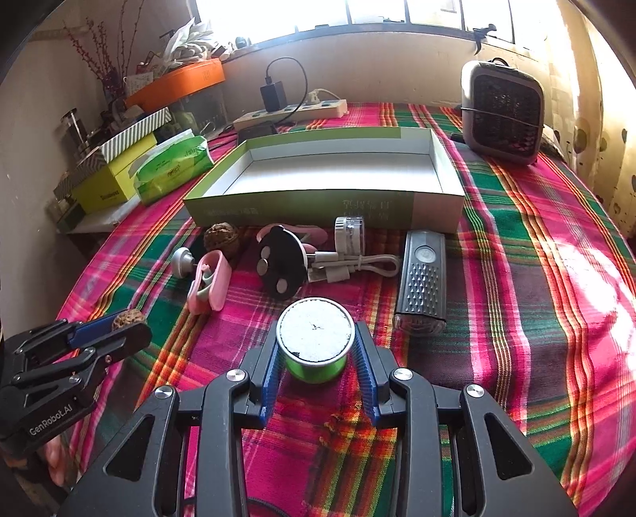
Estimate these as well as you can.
Query: Which is at less depth: point <195, 309> or point <143, 431>?
Result: point <143, 431>
Query: What's the depth of point <332, 164> in this frame? Round it.
Result: 26 centimeters
Query: Would you say point <302, 241> lies more than 40 centimeters from where the camera is? (yes/no)
Result: no
Query: How far from the camera would you say point <359, 263> is? Round it.
Result: 15 centimeters
Query: How far away does point <223, 90> sit from the point where this was shot? Round it.
Result: 53 centimeters
Query: depth of point <167, 166>
Round it.
Result: 31 centimeters
Query: Point <302, 241> and point <332, 164>: distance? Round it.
Result: 14 centimeters
